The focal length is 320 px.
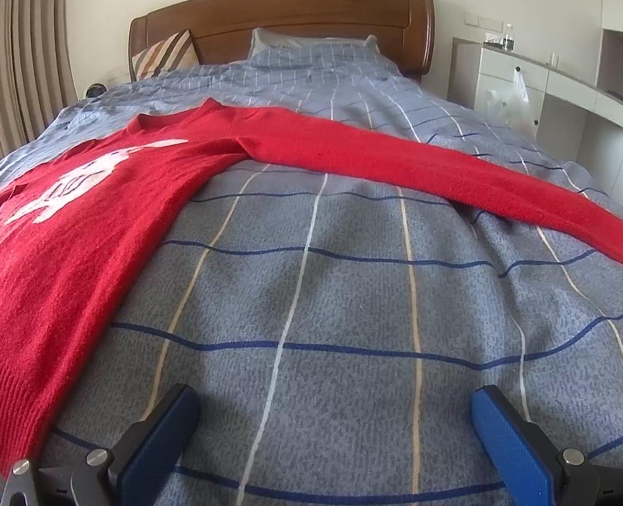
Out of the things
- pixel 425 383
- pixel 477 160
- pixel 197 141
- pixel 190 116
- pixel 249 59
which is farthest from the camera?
pixel 249 59

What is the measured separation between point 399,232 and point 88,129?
91.1 cm

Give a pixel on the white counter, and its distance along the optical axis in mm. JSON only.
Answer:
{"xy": [565, 76], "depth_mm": 1104}

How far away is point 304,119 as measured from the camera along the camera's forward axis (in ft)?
1.101

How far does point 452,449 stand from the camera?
0.076 m

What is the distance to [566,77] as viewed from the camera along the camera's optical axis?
1.103m

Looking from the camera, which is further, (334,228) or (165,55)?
(165,55)

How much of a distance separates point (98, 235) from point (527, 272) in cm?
23.3

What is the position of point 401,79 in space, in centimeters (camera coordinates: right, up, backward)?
(25.4, 52.8, -83.4)

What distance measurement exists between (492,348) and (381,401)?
0.051 meters

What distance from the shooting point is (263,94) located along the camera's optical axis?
0.623m

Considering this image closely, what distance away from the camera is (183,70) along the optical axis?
125.9 cm

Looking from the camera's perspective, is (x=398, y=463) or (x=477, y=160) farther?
(x=477, y=160)

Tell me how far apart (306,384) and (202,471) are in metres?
0.044

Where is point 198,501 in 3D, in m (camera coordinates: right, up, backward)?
(-0.034, -0.069, -0.067)

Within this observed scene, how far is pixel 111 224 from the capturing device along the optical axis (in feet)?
0.543

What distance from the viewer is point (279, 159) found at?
0.252 m

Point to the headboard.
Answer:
(288, 16)

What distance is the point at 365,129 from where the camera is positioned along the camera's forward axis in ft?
1.073
